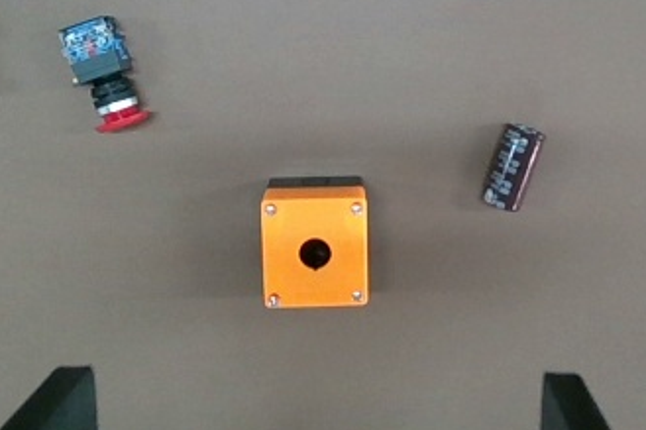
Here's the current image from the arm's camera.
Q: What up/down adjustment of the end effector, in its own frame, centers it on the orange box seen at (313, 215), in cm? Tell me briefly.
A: Go 5.0 cm down.
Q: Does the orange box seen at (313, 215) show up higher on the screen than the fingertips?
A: Yes.
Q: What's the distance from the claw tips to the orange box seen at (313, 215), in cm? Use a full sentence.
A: The orange box seen at (313, 215) is located 35.8 cm from the end effector's fingertips.
